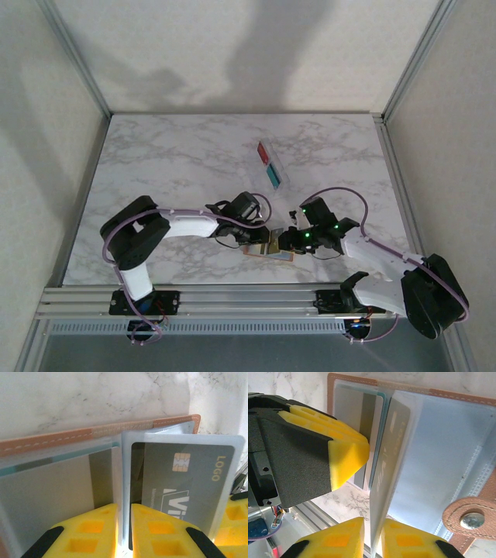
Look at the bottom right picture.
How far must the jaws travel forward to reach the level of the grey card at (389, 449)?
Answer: In the pointing direction, the distance still to close between the jaws and the grey card at (389, 449) is 3.5 cm.
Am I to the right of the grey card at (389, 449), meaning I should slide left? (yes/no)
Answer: No
